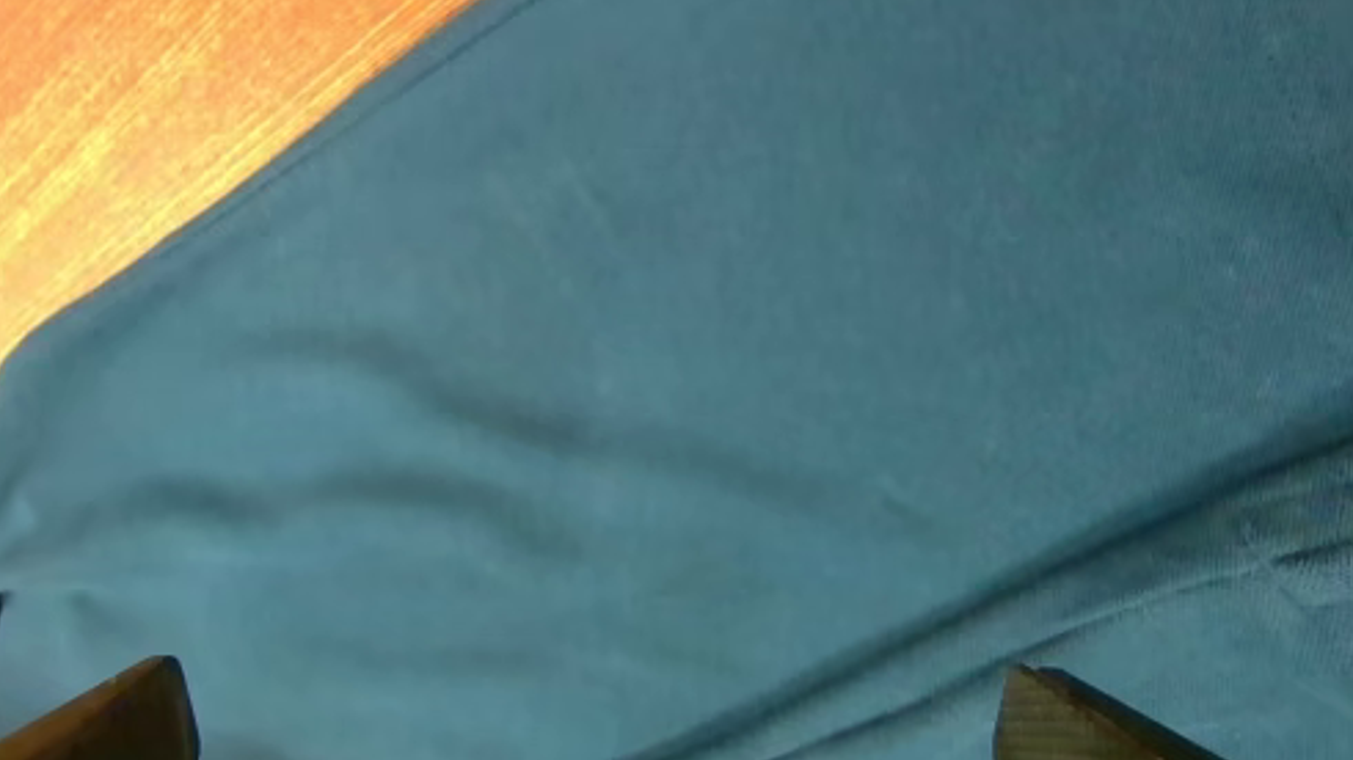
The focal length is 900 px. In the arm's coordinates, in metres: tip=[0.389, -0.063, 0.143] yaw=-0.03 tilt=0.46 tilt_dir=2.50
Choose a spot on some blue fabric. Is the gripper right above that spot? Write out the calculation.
Blue fabric: at (847, 329)
Going straight down, the gripper lands at: (838, 419)
Error right in the picture ≈ 0.001 m
Error up in the picture ≈ 0.024 m
Picture right, in the arm's axes = (cos(yaw), sin(yaw)) = (cos(-0.03), sin(-0.03)) = (1.000, -0.030)
Picture up, in the arm's axes = (-sin(yaw), cos(yaw)) = (0.030, 1.000)
Move = error right × picture right + error up × picture up = 0.001 × (1.000, -0.030) + 0.024 × (0.030, 1.000) = (0.002, 0.024) m
Target = tip + move = (0.389, -0.063) + (0.002, 0.024) = (0.391, -0.039) m
Length of the move = √(0.002² + 0.024²) = 0.024 m
Lined up (within 0.02 m)? 0.024 ≥ 0.02, so no
